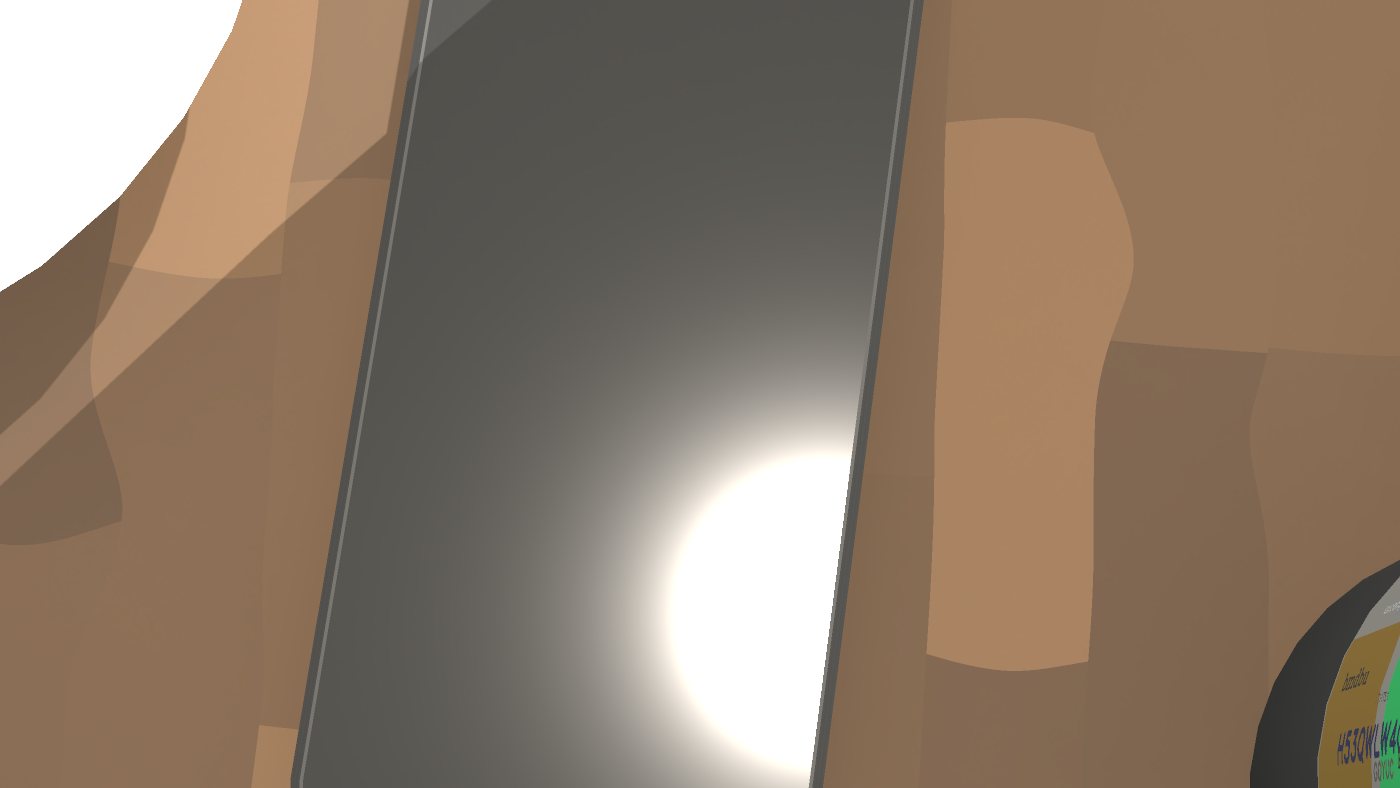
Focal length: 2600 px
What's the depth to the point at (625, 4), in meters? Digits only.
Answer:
0.377
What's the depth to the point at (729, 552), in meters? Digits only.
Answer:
0.361
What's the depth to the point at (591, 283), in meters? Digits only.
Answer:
0.369
